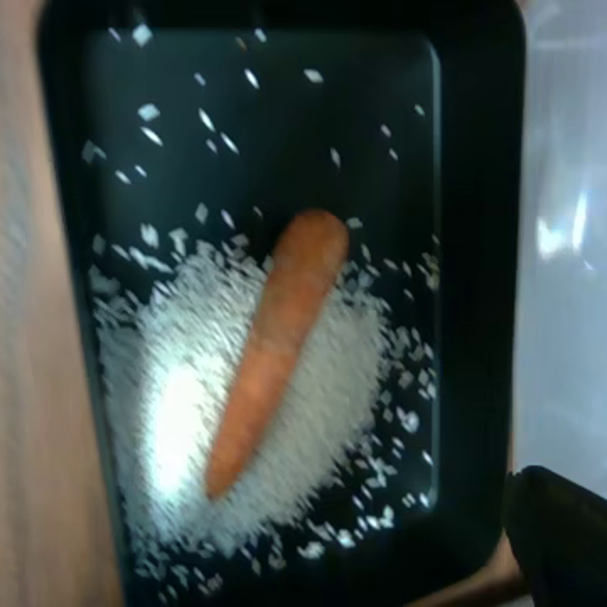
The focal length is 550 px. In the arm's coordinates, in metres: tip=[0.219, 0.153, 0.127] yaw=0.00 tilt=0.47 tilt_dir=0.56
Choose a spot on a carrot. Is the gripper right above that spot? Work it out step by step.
Carrot: at (314, 241)
Where the gripper would land: (106, 321)
Error right in the image ≈ 0.076 m
Error up in the image ≈ 0.032 m
Image right, in the arm's axes = (cos(yaw), sin(yaw)) = (cos(0.00), sin(0.00)) = (1.000, 0.000)
Image up, in the arm's axes = (-sin(yaw), cos(yaw)) = (0.000, 1.000)
Move = error right * image right + error up * image up = 0.076 * (1.000, 0.000) + 0.032 * (0.000, 1.000) = (0.076, 0.032) m
Target = tip + move = (0.219, 0.153) + (0.076, 0.032) = (0.295, 0.185) m
Distance to move = sqrt(0.076^2 + 0.032^2) = 0.082 m
Lined up (within 0.02 m)? 0.082 >= 0.02, so no
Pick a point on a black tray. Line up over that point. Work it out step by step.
Black tray: at (400, 53)
Where the gripper would land: (106, 321)
Error right in the image ≈ 0.130 m
Error up in the image ≈ 0.112 m
Image right, in the arm's axes = (cos(yaw), sin(yaw)) = (cos(0.00), sin(0.00)) = (1.000, 0.000)
Image up, in the arm's axes = (-sin(yaw), cos(yaw)) = (0.000, 1.000)
Move = error right * image right + error up * image up = 0.130 * (1.000, 0.000) + 0.112 * (0.000, 1.000) = (0.130, 0.112) m
Target = tip + move = (0.219, 0.153) + (0.130, 0.112) = (0.349, 0.265) m
Distance to move = sqrt(0.130^2 + 0.112^2) = 0.172 m
Lined up before the move (within 0.02 m)? 0.172 >= 0.02, so no
